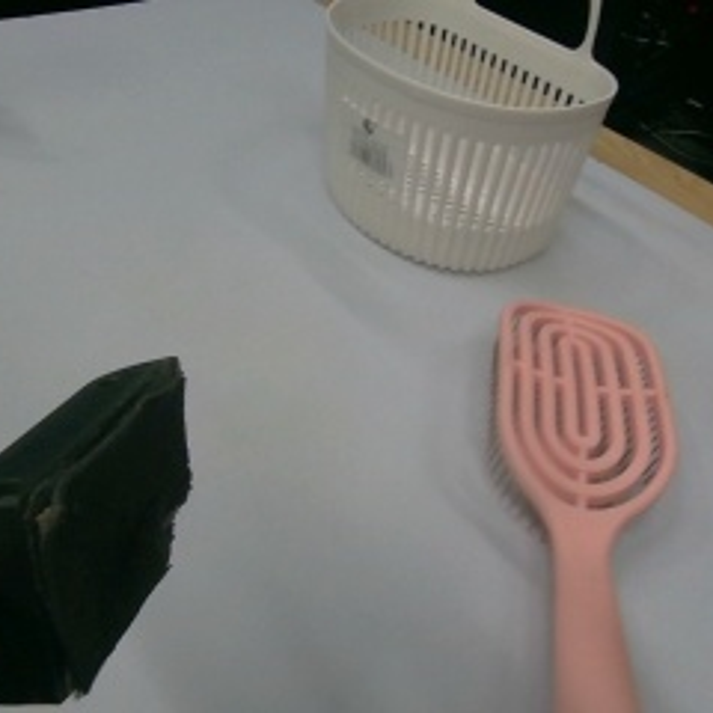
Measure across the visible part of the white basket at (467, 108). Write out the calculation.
Real span ≈ 14.0 cm
Edges: (328, 135), (595, 135)
Apparent span = 595 - 328 = 267 px
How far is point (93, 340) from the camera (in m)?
0.29
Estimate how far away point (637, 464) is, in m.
0.25
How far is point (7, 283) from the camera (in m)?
0.31
